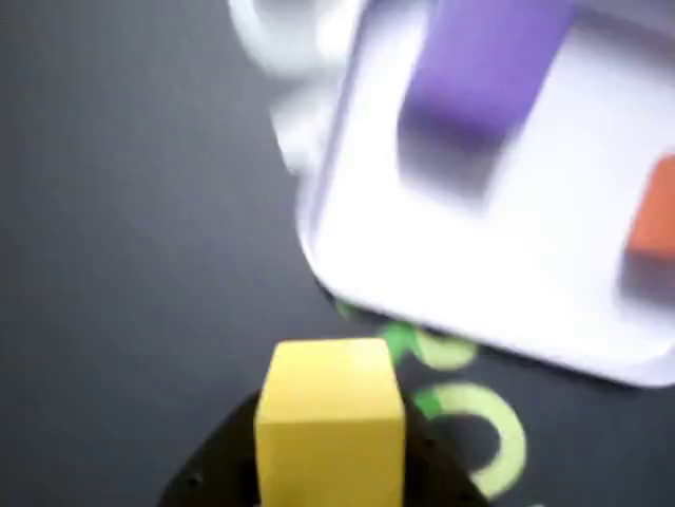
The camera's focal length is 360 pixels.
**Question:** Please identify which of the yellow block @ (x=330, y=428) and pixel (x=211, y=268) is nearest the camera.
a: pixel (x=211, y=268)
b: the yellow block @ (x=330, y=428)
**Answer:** b

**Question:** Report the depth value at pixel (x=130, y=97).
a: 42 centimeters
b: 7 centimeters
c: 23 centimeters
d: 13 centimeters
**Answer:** d

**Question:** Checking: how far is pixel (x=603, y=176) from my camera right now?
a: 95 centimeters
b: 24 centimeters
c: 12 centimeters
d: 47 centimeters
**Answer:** c

